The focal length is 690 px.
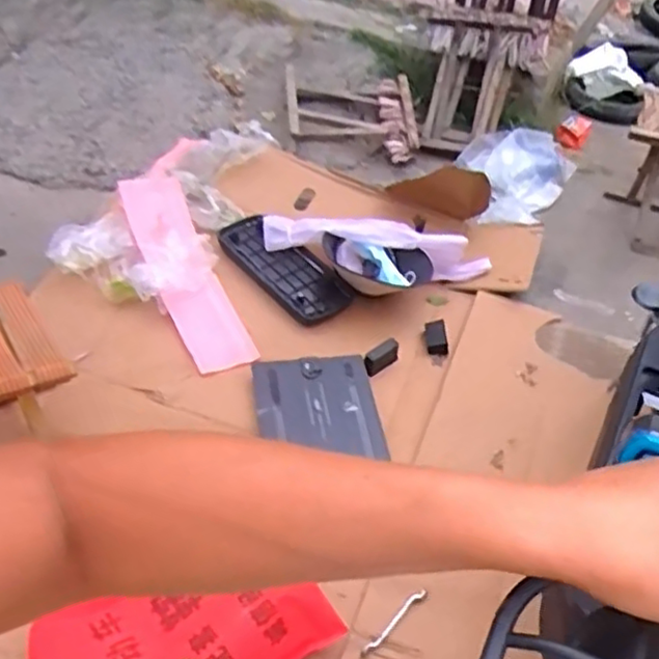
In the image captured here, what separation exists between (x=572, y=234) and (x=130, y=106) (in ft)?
4.208

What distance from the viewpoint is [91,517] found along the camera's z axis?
0.937 ft

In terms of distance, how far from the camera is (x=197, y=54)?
2.287 meters

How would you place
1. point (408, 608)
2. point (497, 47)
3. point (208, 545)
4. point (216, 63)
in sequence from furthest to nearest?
point (216, 63)
point (497, 47)
point (408, 608)
point (208, 545)

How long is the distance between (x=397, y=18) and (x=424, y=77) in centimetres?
36.7

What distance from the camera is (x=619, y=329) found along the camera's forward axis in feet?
4.880

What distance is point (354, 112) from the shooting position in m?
2.030

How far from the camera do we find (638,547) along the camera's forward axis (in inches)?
10.31

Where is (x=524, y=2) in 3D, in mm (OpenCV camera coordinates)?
(627, -1029, 2328)

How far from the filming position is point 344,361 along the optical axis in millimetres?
1326

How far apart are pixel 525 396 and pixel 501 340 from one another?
0.492 feet

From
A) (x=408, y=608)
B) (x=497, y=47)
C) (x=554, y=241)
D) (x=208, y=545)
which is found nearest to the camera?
(x=208, y=545)

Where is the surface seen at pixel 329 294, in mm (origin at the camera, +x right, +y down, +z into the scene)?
(1, -69, 1458)

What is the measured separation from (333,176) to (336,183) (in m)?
0.042

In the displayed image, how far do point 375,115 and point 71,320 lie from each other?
1080mm

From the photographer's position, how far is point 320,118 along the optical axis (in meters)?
2.013

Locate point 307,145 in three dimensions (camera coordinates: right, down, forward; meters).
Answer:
(-0.056, -0.491, 1.965)

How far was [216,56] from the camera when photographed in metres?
2.313

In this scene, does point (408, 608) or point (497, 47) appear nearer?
point (408, 608)

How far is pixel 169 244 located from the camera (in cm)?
148.3

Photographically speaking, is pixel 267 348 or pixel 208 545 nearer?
pixel 208 545

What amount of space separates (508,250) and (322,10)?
1.207 metres
